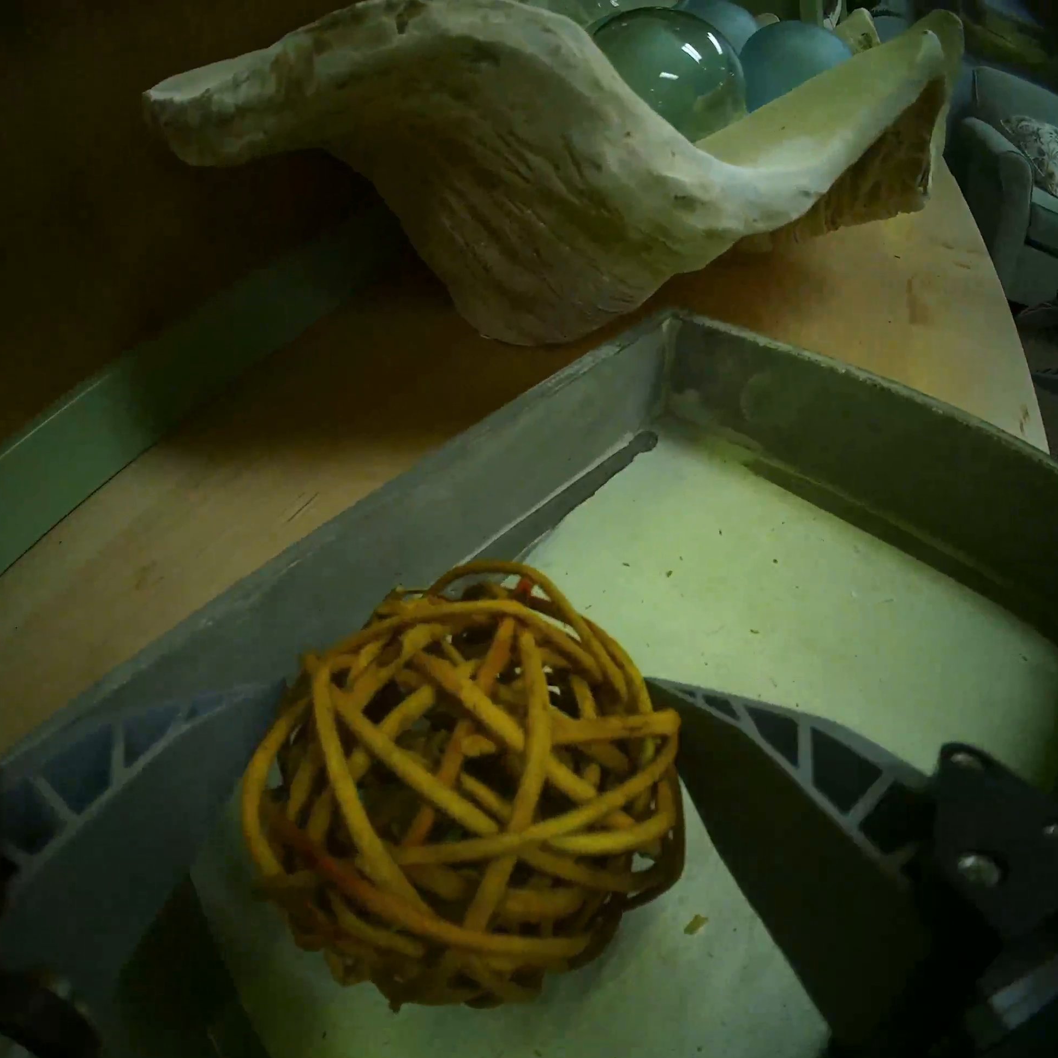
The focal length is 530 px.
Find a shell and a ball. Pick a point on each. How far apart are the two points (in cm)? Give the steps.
Shell: at (480, 153), depth ≈ 15.5 cm
Ball: at (467, 786), depth ≈ 7.8 cm
Gap across the image ≈ 16.0 cm
Depth gap = 15.5 - 7.8 = 7.7 cm
Distance = √(gap across the image² + depth gap²) = √(16.0² + 7.7²) = 17.8 cm
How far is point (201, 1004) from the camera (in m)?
0.111
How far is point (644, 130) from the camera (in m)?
0.125
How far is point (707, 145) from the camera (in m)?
0.190
